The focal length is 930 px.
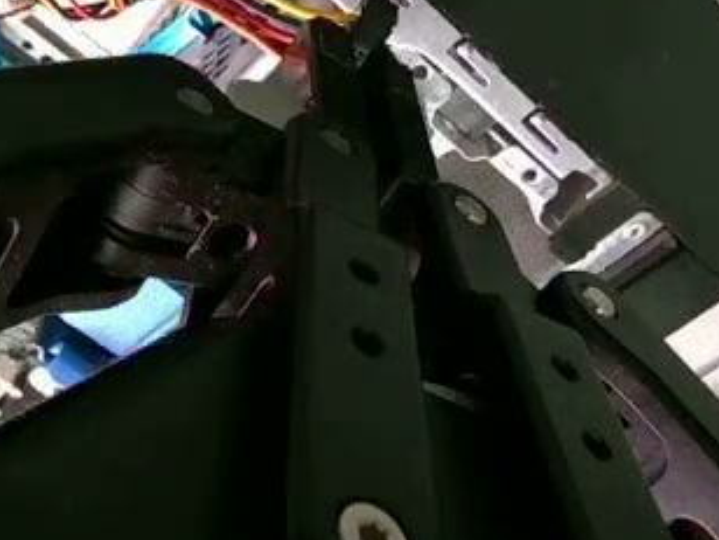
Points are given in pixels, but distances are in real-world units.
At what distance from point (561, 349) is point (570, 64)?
0.087 meters

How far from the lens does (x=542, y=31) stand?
0.168m

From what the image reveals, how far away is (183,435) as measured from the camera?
0.253ft

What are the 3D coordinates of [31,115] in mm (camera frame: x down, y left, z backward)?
(-17, 36, -97)

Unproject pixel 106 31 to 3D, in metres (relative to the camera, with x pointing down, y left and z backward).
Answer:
(-0.089, 0.095, -0.332)

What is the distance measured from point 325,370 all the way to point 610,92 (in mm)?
118

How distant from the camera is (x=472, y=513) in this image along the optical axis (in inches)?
3.36

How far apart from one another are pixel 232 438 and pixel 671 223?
5.56 inches

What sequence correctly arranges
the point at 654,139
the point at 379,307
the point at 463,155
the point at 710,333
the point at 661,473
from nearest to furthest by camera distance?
the point at 379,307 < the point at 661,473 < the point at 654,139 < the point at 463,155 < the point at 710,333

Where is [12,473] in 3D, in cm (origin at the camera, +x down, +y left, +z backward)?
(1.4, 2.5, -6.6)

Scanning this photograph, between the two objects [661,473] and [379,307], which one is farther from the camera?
[661,473]

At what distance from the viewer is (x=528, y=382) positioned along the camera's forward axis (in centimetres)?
9.3

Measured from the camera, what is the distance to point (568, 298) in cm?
12.2

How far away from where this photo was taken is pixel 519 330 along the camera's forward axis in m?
0.101

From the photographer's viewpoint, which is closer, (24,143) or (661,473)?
(24,143)

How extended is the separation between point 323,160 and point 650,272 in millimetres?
110

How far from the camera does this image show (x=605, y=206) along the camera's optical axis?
0.199 meters

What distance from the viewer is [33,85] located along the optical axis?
0.101 meters

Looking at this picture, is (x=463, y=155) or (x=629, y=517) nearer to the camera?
(x=629, y=517)

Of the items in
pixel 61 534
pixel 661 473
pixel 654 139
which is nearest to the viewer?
pixel 61 534

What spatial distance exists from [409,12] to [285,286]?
92 millimetres

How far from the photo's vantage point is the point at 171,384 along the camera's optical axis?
0.081 metres

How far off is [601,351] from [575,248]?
0.291 ft
